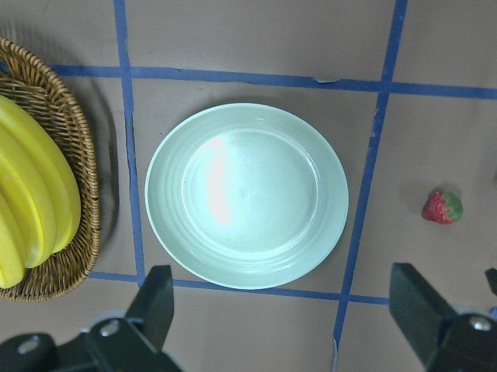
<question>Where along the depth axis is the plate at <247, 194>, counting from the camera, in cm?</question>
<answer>36.6 centimetres</answer>
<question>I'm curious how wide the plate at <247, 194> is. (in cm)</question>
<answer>19.5 centimetres</answer>
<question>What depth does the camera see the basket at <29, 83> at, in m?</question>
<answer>0.335 metres</answer>
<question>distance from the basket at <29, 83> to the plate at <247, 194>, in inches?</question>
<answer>9.0 inches</answer>
